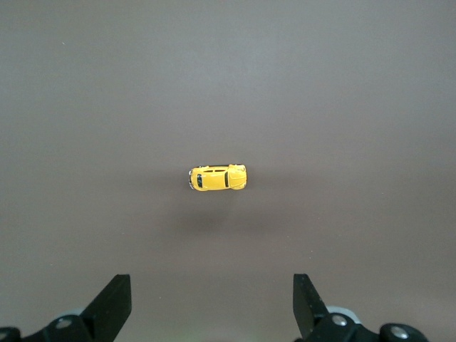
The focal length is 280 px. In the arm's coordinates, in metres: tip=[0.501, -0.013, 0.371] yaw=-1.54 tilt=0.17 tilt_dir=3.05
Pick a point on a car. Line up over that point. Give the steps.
Car: pixel (216, 178)
Going straight down, the gripper lands at: (228, 157)
Error right in the picture ≈ -0.021 m
Error up in the picture ≈ -0.032 m
Picture right, in the arm's axes = (cos(yaw), sin(yaw)) = (cos(-1.54), sin(-1.54)) = (0.031, -1.000)
Picture up, in the arm's axes = (-sin(yaw), cos(yaw)) = (1.000, 0.031)
Move = error right * picture right + error up * picture up = -0.021 * (0.031, -1.000) + (-0.032) * (1.000, 0.031) = (-0.033, 0.020) m
Goal = tip + move = (0.501, -0.013) + (-0.033, 0.020) = (0.468, 0.007) m
Length of the move = sqrt((-0.033)^2 + 0.020^2) = 0.039 m
Lined up already (within 0.02 m)? 0.039 >= 0.02, so no
